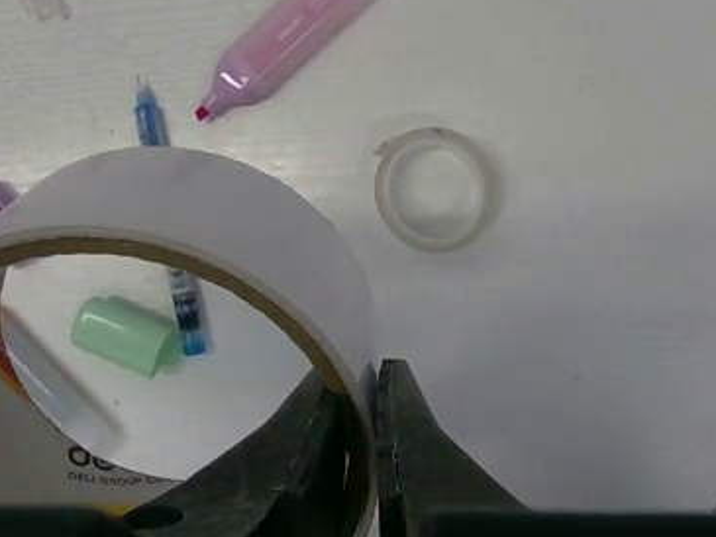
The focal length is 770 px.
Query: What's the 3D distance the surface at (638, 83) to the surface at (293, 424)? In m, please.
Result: 0.270
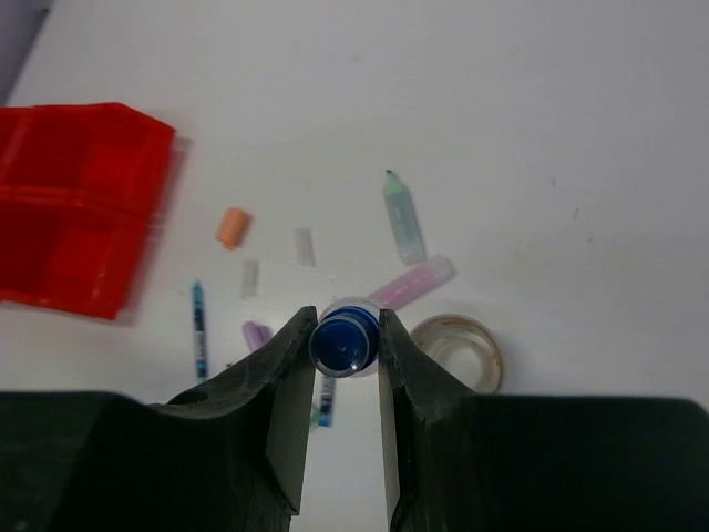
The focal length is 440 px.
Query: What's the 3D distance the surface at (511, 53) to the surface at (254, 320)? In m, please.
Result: 0.398
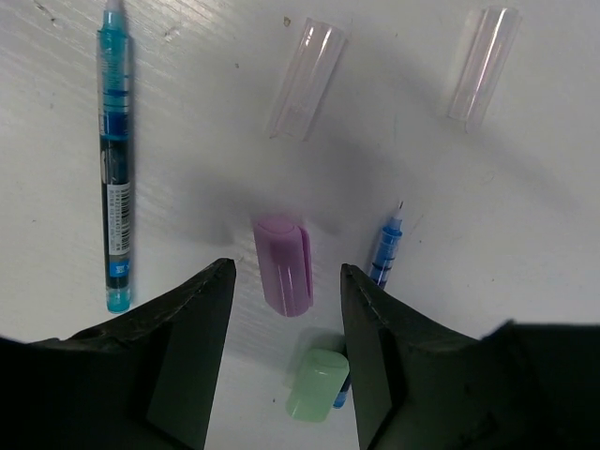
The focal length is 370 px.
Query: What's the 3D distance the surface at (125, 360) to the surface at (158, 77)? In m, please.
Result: 0.103
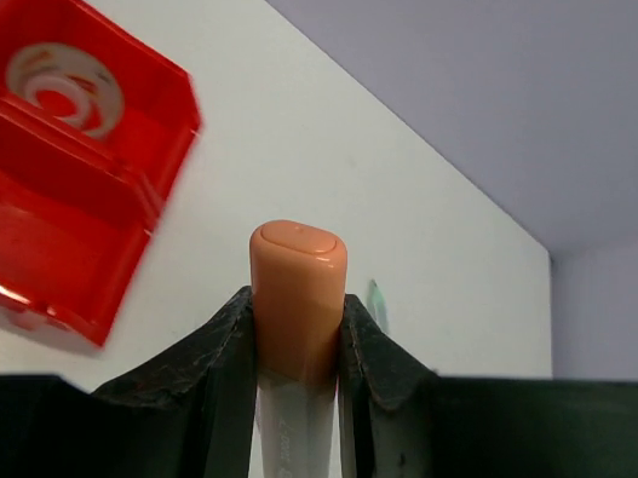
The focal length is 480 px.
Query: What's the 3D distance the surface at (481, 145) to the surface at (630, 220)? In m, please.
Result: 0.316
